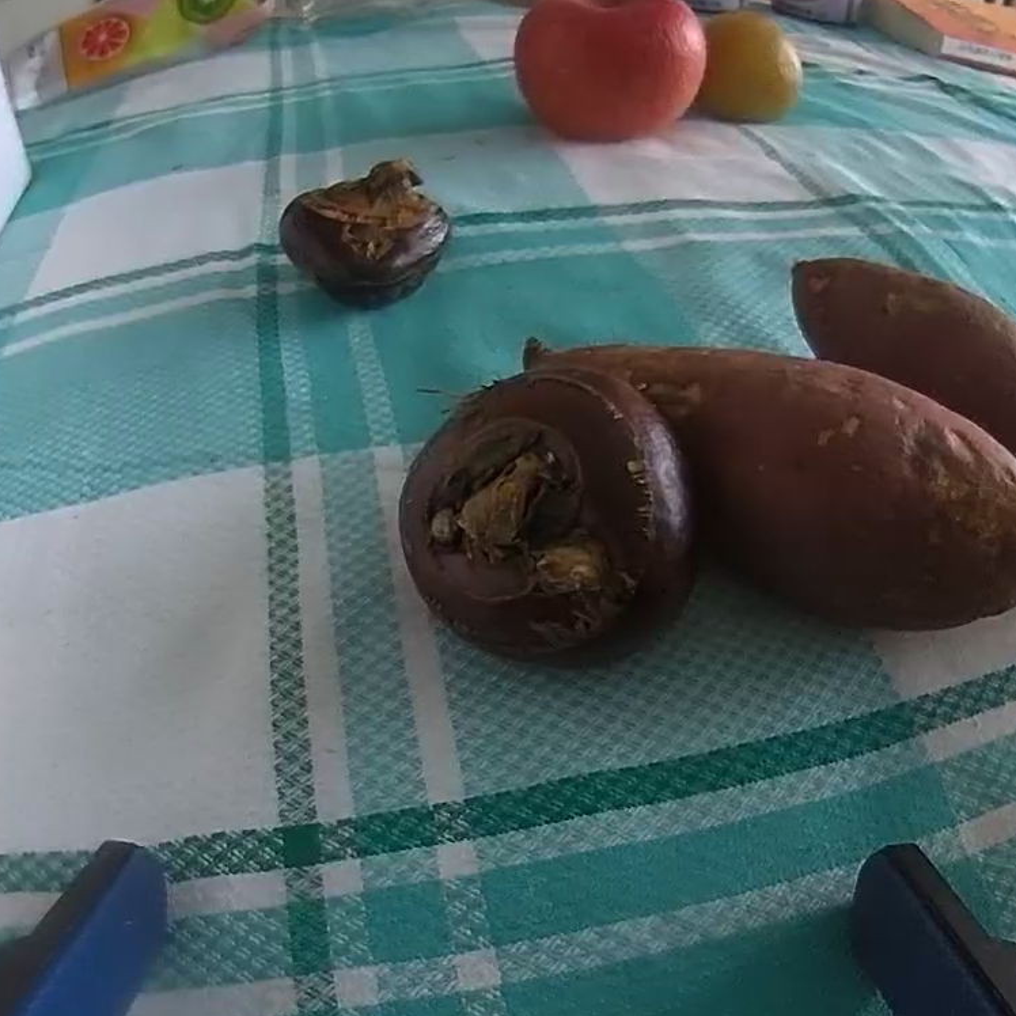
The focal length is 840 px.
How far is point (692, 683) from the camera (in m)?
0.131
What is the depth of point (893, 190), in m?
0.248
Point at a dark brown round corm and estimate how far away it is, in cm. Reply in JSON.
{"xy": [549, 534], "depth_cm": 11.6}
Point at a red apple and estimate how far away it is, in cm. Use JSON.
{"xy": [609, 56], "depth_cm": 23.0}
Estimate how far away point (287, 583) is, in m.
0.143
